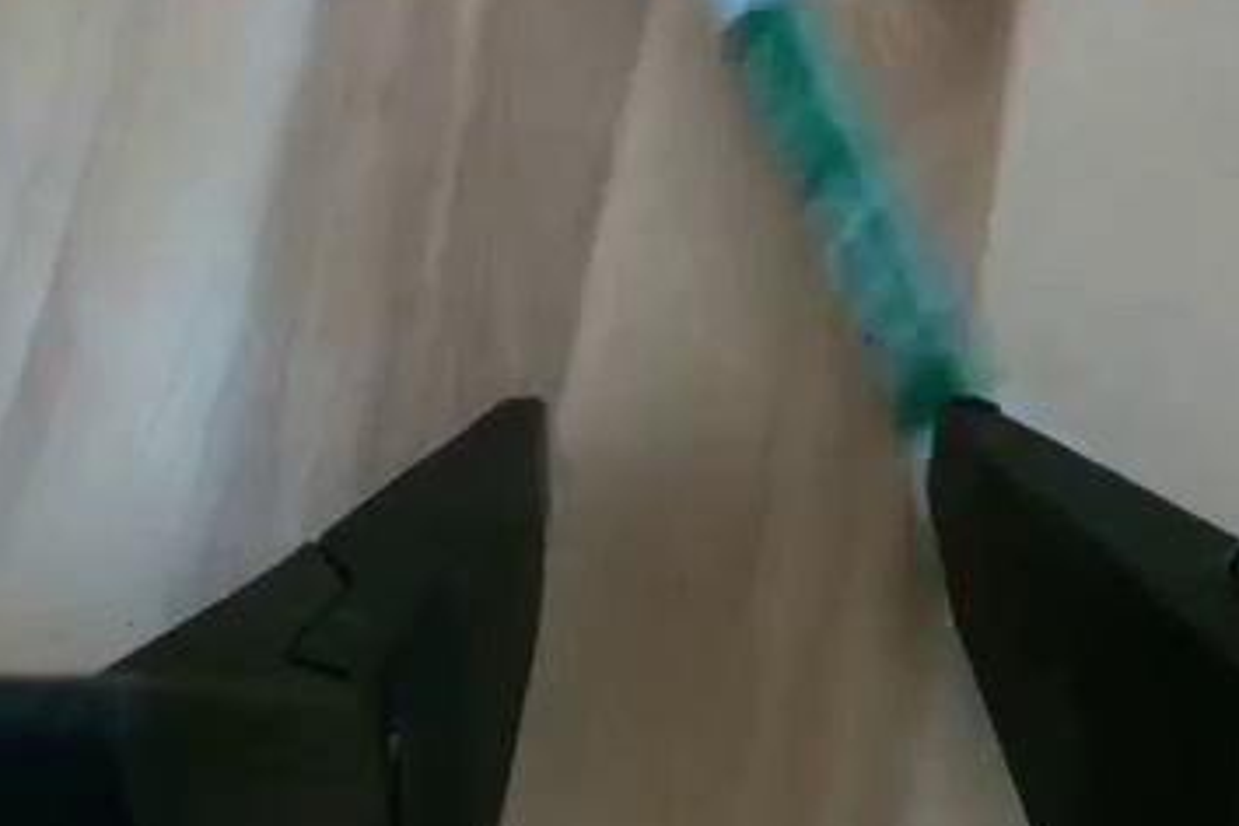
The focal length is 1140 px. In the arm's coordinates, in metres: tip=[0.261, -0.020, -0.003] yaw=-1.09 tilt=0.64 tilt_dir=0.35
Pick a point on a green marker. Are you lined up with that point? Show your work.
Green marker: pixel (883, 264)
Where the gripper would land if it went straight down: (732, 467)
Gap right in the picture ≈ 0.017 m
Gap up in the picture ≈ 0.022 m
Picture right, in the arm's axes = (cos(yaw), sin(yaw)) = (cos(-1.09), sin(-1.09)) = (0.462, -0.887)
Picture up, in the arm's axes = (-sin(yaw), cos(yaw)) = (0.887, 0.462)
Move = gap right * picture right + gap up * picture up = 0.017 * (0.462, -0.887) + 0.022 * (0.887, 0.462) = (0.027, -0.005) m
New position = tip + move = (0.261, -0.020) + (0.027, -0.005) = (0.288, -0.025) m
Length of the move = sqrt(0.027^2 + (-0.005)^2) = 0.027 m
Lined up (within 0.02 m)? 0.027 >= 0.02, so no
